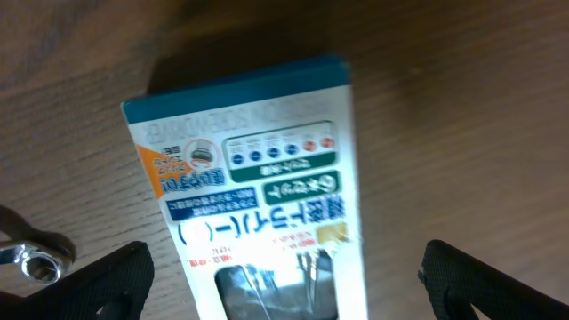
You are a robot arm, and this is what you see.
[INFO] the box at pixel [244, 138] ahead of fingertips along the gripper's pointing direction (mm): 19
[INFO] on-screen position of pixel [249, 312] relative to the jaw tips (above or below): below
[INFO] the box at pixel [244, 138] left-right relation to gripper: left
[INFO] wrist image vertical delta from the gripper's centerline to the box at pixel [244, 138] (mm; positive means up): +37
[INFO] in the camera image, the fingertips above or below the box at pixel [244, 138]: below
